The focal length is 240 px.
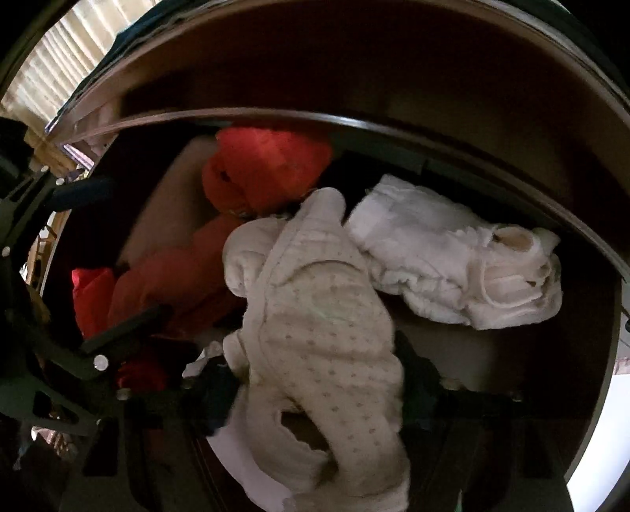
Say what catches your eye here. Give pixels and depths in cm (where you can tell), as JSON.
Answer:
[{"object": "dotted cream underwear", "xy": [315, 315], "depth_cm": 7.6}, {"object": "open drawer", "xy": [512, 166]}]

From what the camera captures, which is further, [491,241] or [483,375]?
[483,375]

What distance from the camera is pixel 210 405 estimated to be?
0.209ft

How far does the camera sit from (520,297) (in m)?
0.081

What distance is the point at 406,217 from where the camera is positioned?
103mm

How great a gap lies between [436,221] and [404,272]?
0.028 meters

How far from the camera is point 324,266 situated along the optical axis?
3.17 inches

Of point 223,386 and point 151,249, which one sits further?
point 151,249

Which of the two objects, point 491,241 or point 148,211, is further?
point 148,211

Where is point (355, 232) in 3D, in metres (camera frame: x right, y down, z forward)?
(0.017, -0.017, 0.107)

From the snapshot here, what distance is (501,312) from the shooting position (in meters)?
0.086

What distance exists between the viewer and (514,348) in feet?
0.384

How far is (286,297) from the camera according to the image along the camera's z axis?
0.078m

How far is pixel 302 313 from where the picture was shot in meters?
0.076

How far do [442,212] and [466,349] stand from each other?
0.279ft

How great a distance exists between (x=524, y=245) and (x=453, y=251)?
0.132 feet

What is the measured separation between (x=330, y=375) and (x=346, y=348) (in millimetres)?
10

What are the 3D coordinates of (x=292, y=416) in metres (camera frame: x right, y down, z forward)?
(-0.008, 0.045, 0.065)
